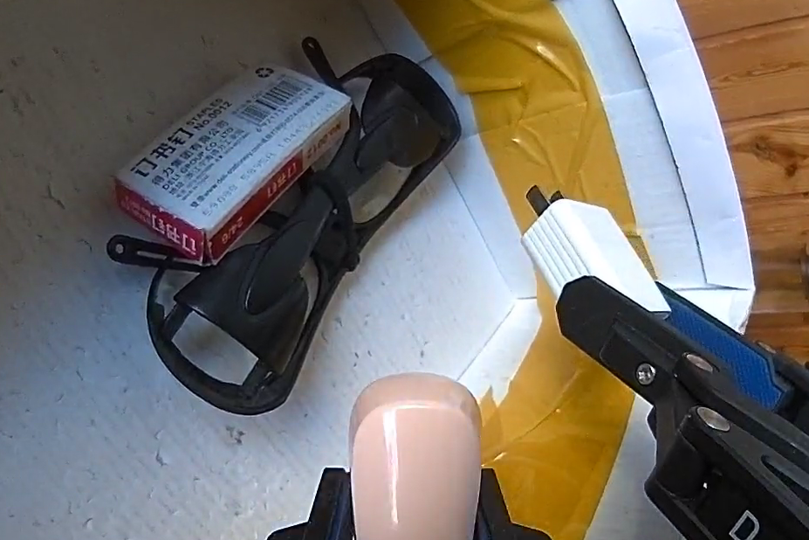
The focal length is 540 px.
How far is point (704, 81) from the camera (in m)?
0.145
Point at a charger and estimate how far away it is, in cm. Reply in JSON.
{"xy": [586, 243], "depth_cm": 14.7}
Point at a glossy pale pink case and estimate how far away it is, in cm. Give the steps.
Pixel: (412, 509)
Edges: (353, 515), (475, 513)
Span in the image = √((475 - 353)² + (515 - 513)²) = 122 px
Actual span ≈ 2.2 cm
Distance = focal length · actual span / span in the image = 540 · 2.2 / 122 = 9.7 cm
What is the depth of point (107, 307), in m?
0.137
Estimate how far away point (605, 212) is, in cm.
16.3
